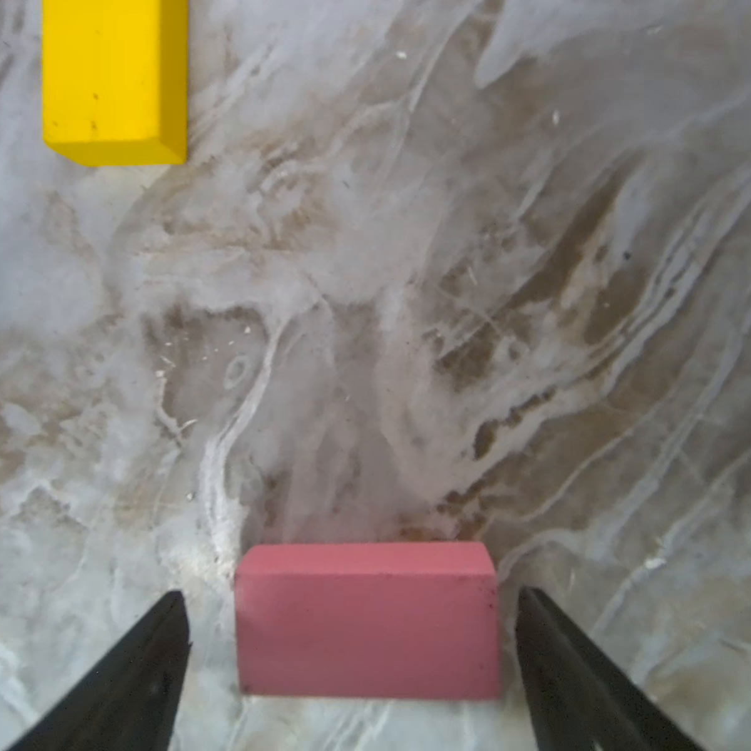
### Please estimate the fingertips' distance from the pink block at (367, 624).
~0.3cm

